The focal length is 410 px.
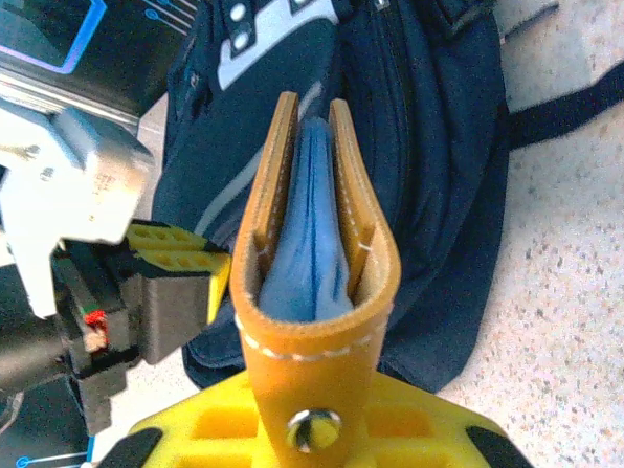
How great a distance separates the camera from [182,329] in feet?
0.693

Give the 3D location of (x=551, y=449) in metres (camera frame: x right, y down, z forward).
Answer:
(0.116, 0.105, 0.200)

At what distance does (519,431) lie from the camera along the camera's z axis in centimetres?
21.2

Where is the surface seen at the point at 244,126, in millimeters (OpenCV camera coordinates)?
(-45, -73, 275)

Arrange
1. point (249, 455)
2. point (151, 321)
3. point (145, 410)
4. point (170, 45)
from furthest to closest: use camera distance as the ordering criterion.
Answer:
point (170, 45)
point (145, 410)
point (151, 321)
point (249, 455)

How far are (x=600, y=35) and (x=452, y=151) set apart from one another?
0.106 m

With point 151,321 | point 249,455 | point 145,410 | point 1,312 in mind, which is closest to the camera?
point 249,455

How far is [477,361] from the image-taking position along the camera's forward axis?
0.770 ft

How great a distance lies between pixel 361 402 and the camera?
53mm

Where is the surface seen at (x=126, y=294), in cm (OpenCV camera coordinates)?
(-8.4, 2.8, 18.4)

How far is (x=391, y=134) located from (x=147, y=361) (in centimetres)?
16.9

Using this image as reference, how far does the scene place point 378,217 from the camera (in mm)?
60

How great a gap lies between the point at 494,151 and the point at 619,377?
0.125 m

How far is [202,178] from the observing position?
1.002 feet

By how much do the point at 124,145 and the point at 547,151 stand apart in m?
0.215

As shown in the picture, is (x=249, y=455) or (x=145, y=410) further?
(x=145, y=410)

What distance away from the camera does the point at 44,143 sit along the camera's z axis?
0.143 meters

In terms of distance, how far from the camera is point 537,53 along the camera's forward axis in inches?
9.49

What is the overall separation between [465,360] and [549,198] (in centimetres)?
10.0

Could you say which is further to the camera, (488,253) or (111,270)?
(488,253)

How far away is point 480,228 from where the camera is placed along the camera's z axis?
0.228 m

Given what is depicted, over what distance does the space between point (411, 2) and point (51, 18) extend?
2.017 ft

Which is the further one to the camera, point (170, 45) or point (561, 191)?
point (170, 45)
